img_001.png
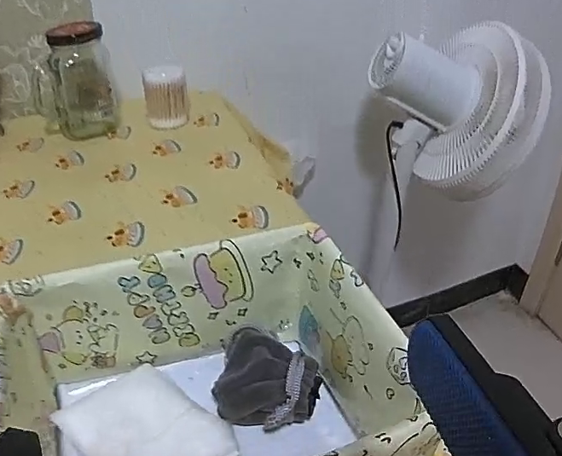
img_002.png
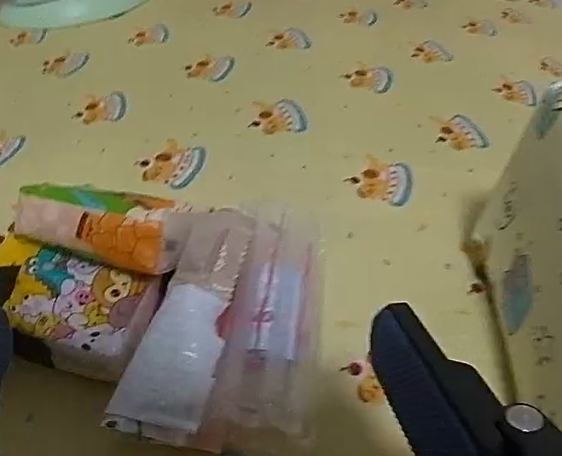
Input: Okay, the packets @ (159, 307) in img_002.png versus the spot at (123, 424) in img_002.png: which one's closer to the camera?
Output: spot at (123, 424) in img_002.png
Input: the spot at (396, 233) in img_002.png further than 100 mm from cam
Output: yes
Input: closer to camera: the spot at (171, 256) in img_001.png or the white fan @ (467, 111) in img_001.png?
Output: spot at (171, 256) in img_001.png
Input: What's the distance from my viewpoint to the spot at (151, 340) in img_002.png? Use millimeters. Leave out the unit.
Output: 174
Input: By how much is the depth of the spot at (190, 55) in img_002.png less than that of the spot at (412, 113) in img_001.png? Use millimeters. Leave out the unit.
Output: 378
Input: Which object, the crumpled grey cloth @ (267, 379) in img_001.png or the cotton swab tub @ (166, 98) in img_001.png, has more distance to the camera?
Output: cotton swab tub
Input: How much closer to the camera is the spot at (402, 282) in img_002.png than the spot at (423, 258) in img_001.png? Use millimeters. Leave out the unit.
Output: 987
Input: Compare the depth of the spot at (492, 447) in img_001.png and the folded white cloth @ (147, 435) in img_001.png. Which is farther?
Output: folded white cloth @ (147, 435) in img_001.png
